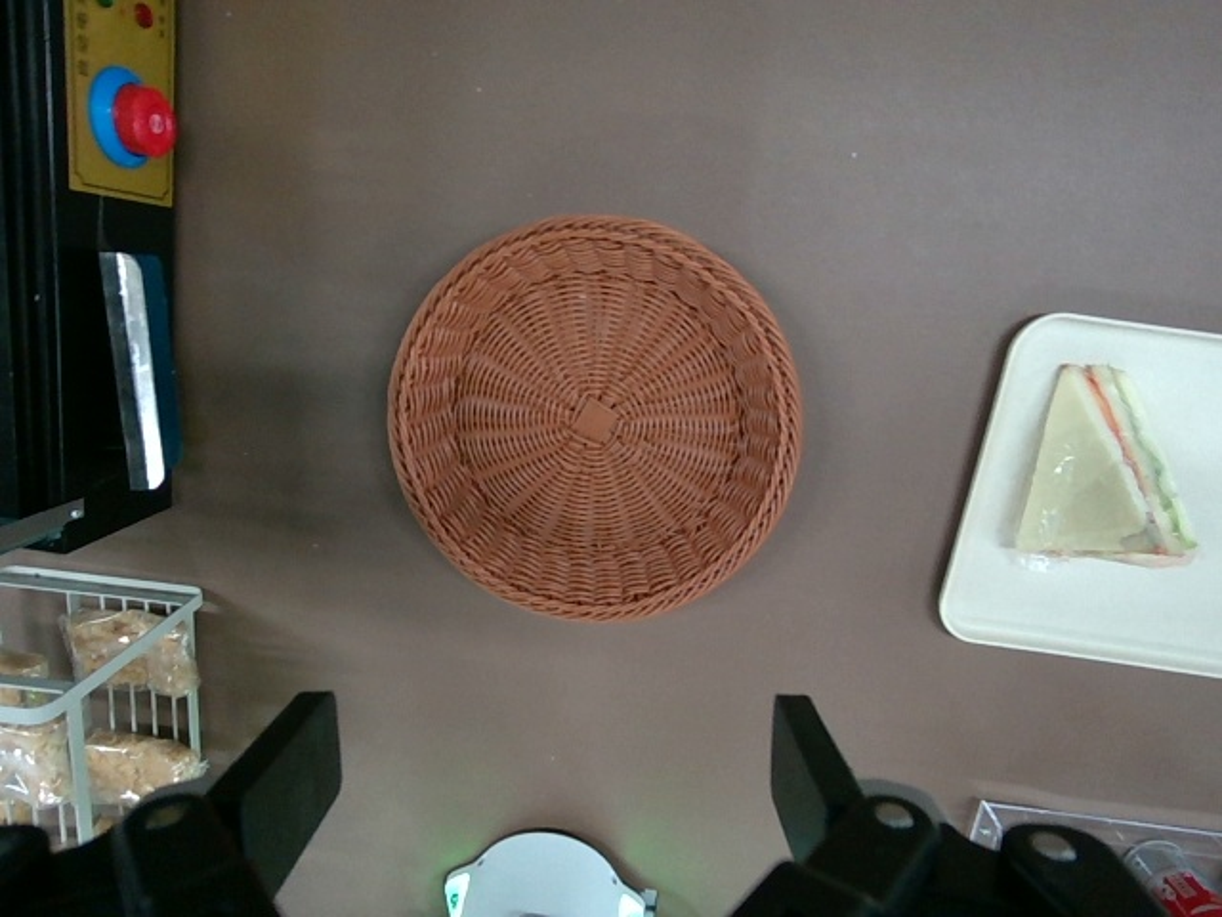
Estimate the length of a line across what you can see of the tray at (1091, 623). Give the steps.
Physical span ≈ 26.9 cm
Edges: (1077, 656), (1125, 321)
Span in pixels = √((1125 − 1077)² + (656 − 321)²) = 338 px
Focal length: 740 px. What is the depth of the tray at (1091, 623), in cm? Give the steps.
Depth = focal length × physical span / span in pixels = 740 × 26.9 / 338 = 58.9 cm
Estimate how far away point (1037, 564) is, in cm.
58.7
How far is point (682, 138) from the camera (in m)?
0.519
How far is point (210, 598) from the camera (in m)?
0.641
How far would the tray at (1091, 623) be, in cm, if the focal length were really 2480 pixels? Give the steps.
Depth = focal length × physical span / span in pixels = 2480 × 26.9 / 338 = 197.4 cm
